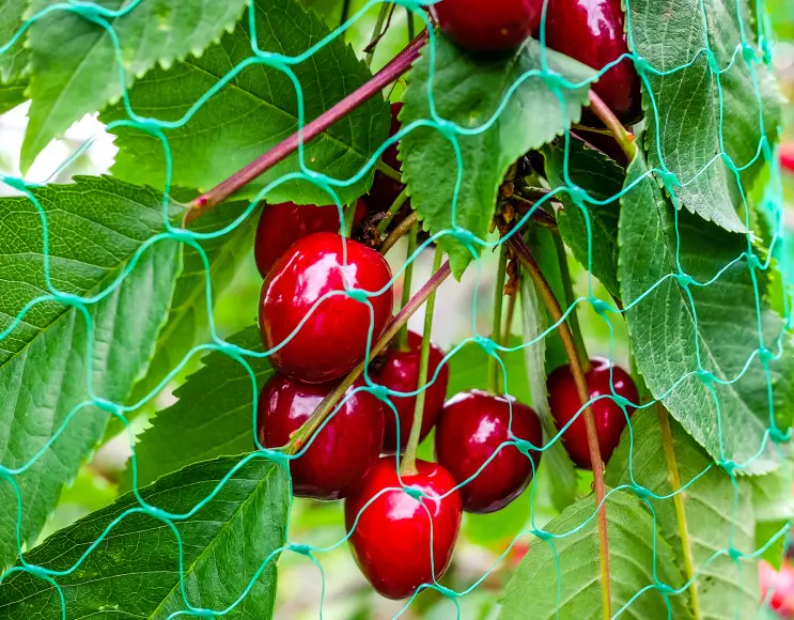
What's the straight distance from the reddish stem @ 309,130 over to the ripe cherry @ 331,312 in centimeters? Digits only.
3.1
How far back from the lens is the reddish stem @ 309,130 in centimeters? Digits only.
23.0
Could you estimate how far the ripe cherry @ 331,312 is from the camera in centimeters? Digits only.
23.7
